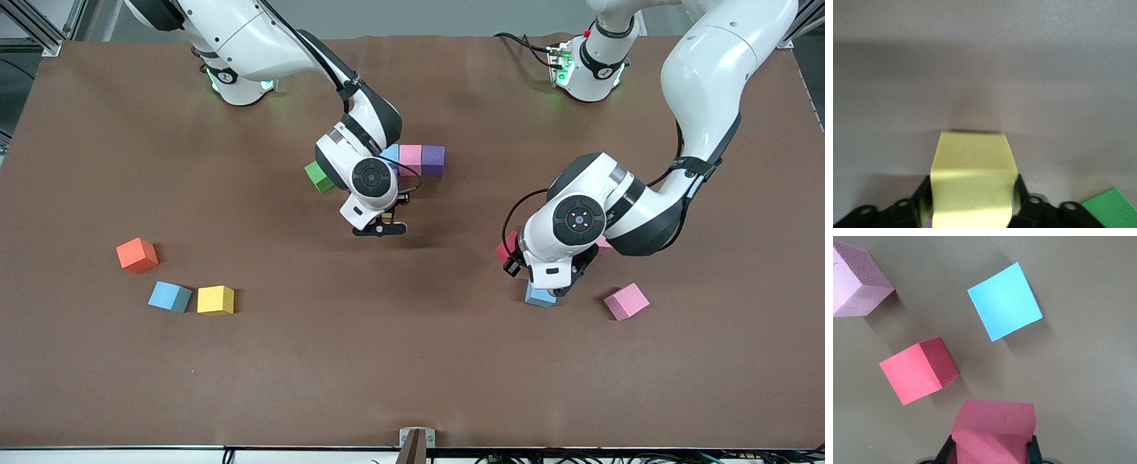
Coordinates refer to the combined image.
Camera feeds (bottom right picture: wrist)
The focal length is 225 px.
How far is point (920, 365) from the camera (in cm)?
26.3
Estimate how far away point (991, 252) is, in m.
0.275
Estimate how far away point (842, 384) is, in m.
0.358
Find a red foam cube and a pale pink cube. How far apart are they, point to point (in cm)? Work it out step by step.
Red foam cube: at (993, 425), depth ≈ 14.7 cm
Pale pink cube: at (851, 278), depth ≈ 24.9 cm
Offset across the image ≈ 21.6 cm
Depth offset = 24.9 - 14.7 = 10.2 cm
Total distance = sqrt(offset across the image^2 + depth offset^2) = sqrt(21.6^2 + 10.2^2) = 23.9 cm
